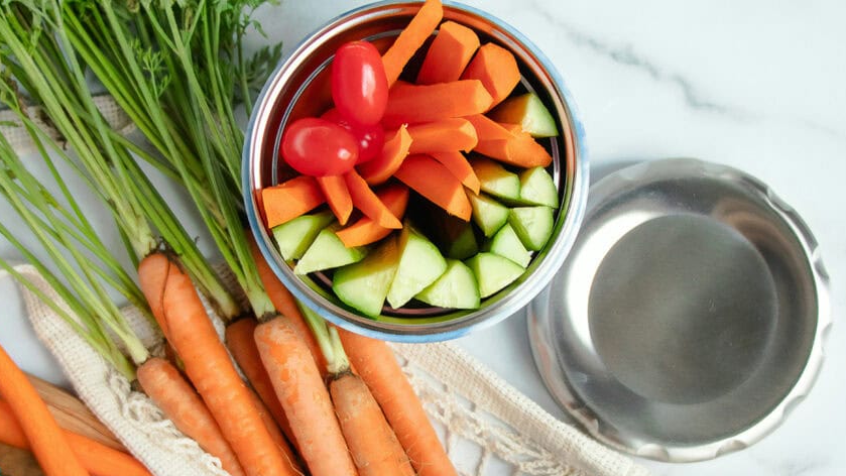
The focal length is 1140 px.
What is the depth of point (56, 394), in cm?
35.8
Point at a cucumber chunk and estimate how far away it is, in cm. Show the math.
Position in the image: (368, 278)
Endpoints: (348, 305), (395, 235)
Size in the image = √((395 − 348)² + (305 − 235)²) = 84 px
Physical size ≈ 2.2 cm
Distance = focal length × physical size ÷ size in the image = 1140 × 2.2 ÷ 84 = 29.9 cm
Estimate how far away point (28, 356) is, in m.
0.362
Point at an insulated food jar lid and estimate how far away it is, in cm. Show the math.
Position in the image: (683, 311)
Endpoints: (612, 445), (753, 179)
Size in the image = √((753 − 612)² + (445 − 179)²) = 301 px
Physical size ≈ 9.4 cm
Distance = focal length × physical size ÷ size in the image = 1140 × 9.4 ÷ 301 = 35.6 cm
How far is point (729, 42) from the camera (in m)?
0.367
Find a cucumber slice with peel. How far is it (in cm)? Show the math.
Position in the image: (414, 266)
Endpoints: (398, 308), (424, 237)
Size in the image = √((424 − 398)² + (308 − 237)²) = 76 px
Physical size ≈ 2.0 cm
Distance = focal length × physical size ÷ size in the image = 1140 × 2.0 ÷ 76 = 30.0 cm
